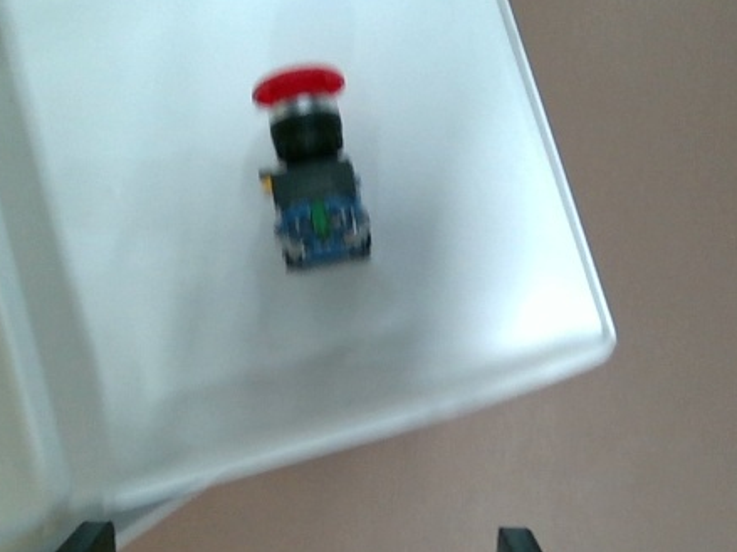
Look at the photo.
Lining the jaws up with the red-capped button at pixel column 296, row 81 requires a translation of 1.2cm to the left and 13.7cm up.
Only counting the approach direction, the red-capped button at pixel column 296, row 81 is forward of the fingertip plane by 11.1cm.
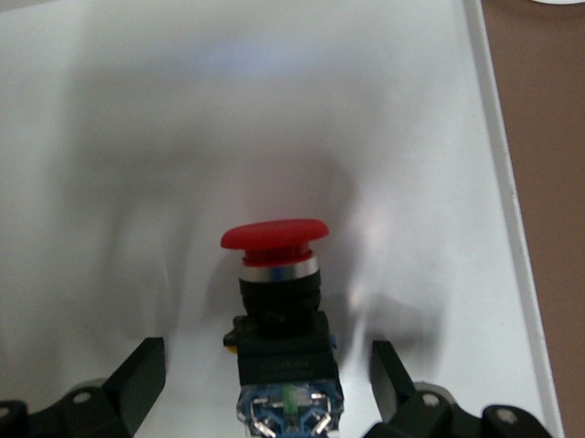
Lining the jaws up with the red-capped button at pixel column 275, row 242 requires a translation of 0.4cm to the right and 5.7cm up.
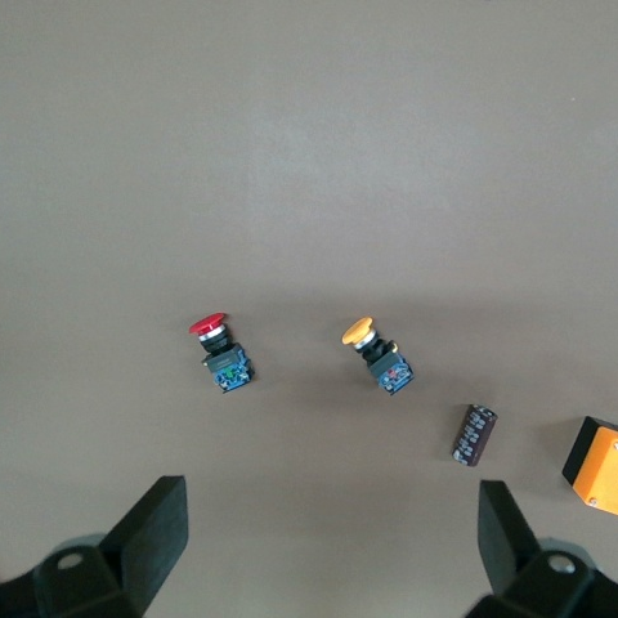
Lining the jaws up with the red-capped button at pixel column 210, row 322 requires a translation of 14.8cm to the left and 0.8cm up.
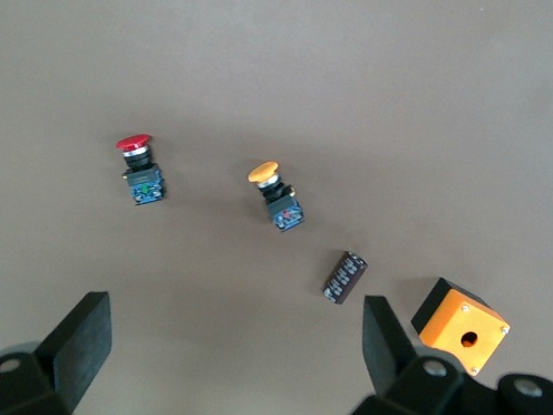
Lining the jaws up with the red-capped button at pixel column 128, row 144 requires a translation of 14.5cm to the left and 2.7cm up.
